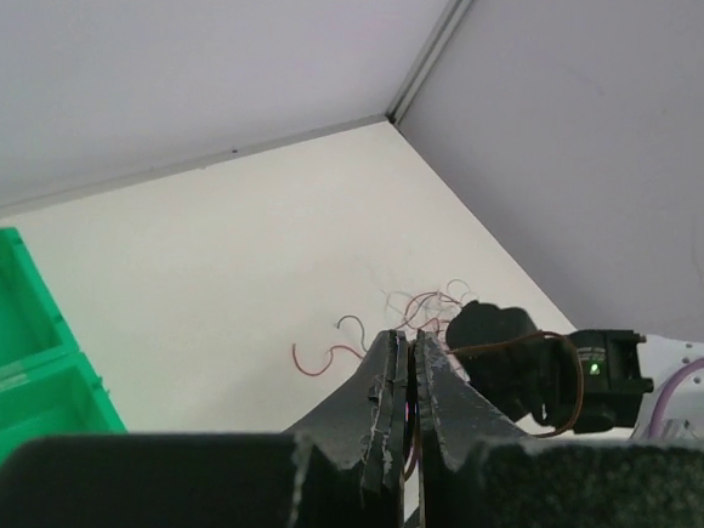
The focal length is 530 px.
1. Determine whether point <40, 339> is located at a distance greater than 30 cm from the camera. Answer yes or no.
Yes
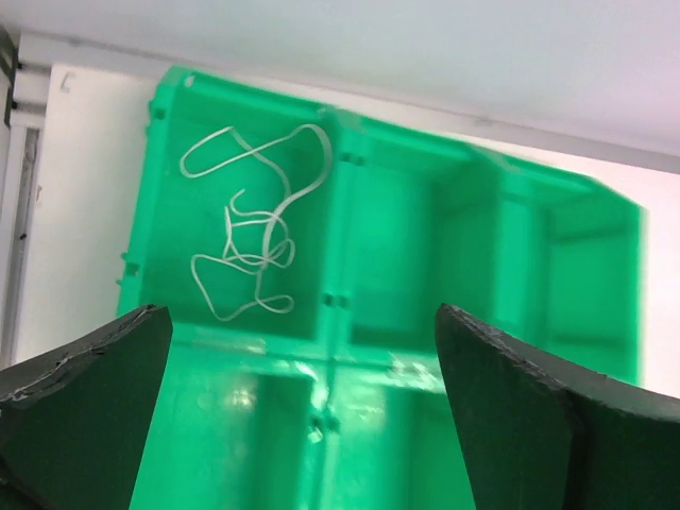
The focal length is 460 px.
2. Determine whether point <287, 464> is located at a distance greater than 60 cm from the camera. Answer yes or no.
No
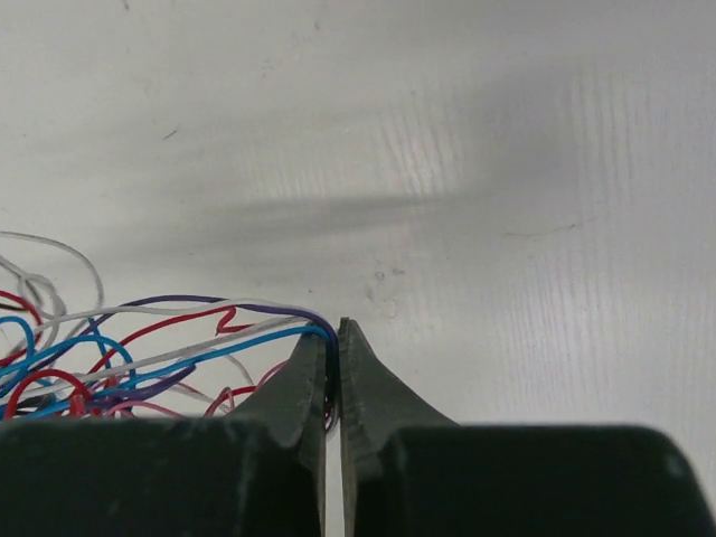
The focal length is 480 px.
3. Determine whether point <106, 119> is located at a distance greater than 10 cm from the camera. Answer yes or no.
Yes
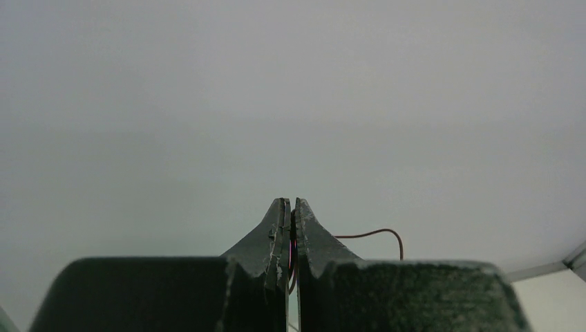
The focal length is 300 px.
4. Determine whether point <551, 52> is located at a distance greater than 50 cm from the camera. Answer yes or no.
No
